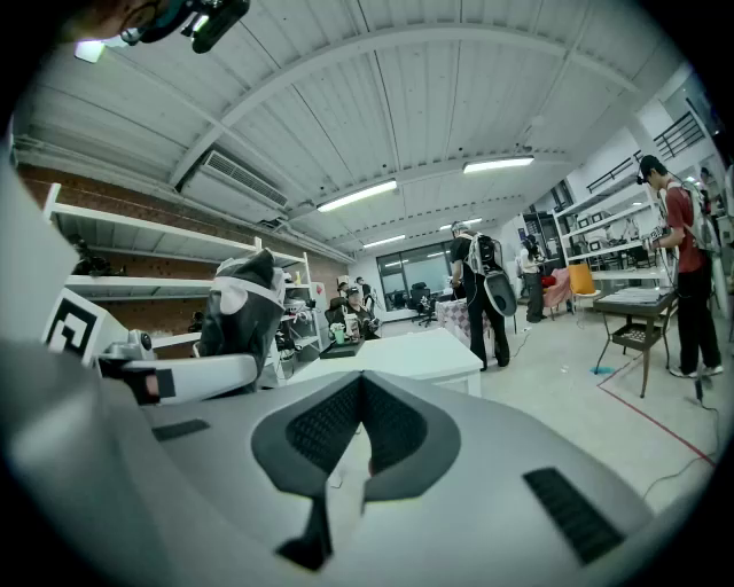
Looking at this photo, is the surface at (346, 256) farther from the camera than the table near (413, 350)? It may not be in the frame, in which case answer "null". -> Yes.
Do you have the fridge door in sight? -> No.
